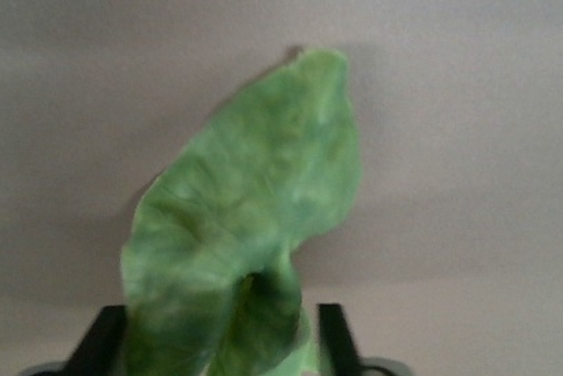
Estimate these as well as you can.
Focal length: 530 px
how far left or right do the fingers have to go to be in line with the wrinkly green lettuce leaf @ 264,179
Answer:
1.2cm right
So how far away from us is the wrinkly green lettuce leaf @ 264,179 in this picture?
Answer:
13.5cm
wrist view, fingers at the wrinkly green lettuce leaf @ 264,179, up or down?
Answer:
Up
